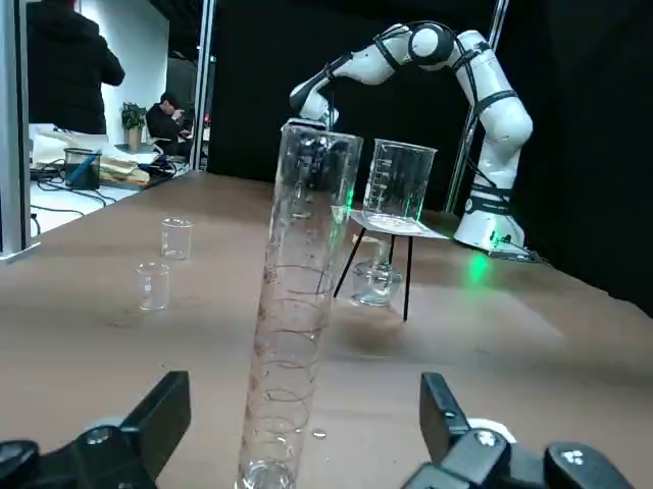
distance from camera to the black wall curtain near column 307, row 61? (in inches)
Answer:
Depth: 62.0 in.
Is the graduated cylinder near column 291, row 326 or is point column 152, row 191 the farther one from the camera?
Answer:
Point column 152, row 191.
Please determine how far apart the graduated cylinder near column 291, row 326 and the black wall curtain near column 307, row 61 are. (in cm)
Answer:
Roughly 161.4 cm.
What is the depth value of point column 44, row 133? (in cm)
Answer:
It's roughly 111.8 cm from the lens.
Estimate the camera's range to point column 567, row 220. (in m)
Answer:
It's about 1.102 m away.
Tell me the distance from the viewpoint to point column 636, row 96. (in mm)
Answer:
Around 933 mm.
